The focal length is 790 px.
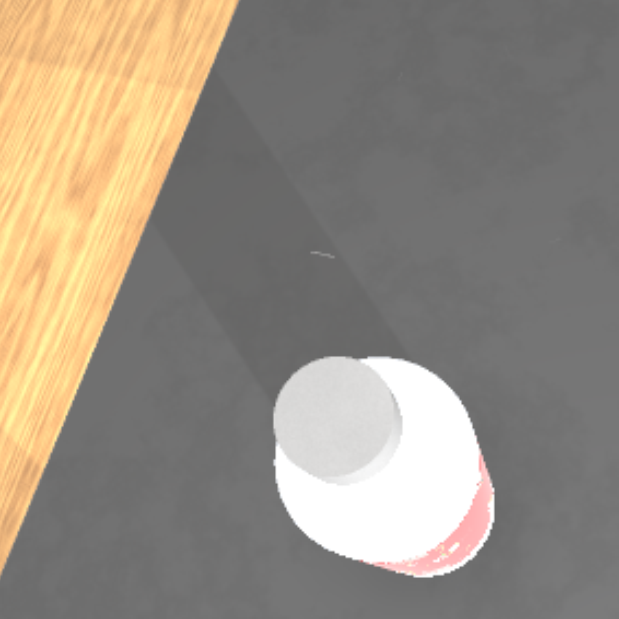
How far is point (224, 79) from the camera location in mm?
449

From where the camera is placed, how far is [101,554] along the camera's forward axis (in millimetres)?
369

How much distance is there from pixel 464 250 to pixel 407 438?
18.8 centimetres

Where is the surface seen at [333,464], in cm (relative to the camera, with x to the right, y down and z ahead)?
(0.6, 3.7, 18.5)

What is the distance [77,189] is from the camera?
1.617 meters

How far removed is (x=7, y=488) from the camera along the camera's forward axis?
4.663ft

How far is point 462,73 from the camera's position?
0.411 meters

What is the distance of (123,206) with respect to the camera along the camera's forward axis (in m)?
1.574

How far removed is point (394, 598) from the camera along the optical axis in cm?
32.5

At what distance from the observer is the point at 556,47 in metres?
0.402

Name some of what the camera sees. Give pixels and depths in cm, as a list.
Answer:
- bottle (357,440): 18.6 cm

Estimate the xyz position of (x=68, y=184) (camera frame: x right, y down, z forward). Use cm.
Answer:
(-46.1, -23.6, 162.7)
